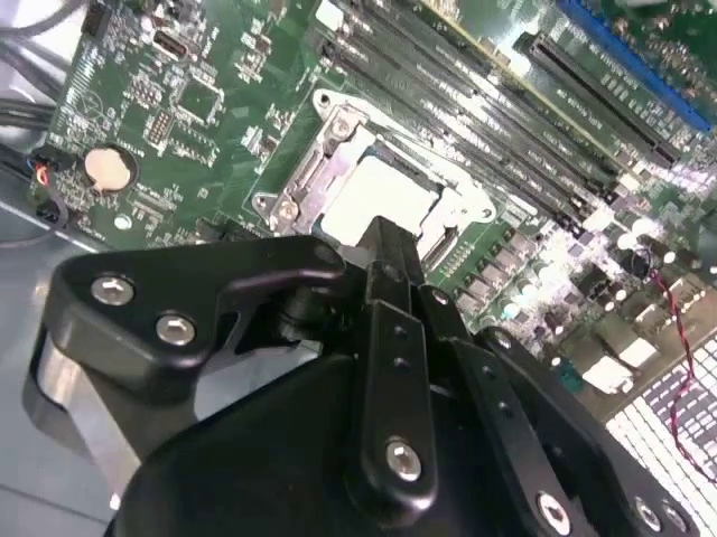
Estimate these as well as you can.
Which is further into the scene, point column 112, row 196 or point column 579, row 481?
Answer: point column 112, row 196
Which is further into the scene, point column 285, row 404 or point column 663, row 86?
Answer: point column 663, row 86
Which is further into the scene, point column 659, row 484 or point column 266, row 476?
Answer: point column 659, row 484
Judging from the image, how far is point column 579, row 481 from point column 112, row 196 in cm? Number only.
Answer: 22.1
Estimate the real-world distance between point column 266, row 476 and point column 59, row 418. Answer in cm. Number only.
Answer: 4.3
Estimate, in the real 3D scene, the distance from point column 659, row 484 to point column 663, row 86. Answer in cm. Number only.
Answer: 17.1
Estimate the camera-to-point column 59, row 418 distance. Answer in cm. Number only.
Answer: 7.7
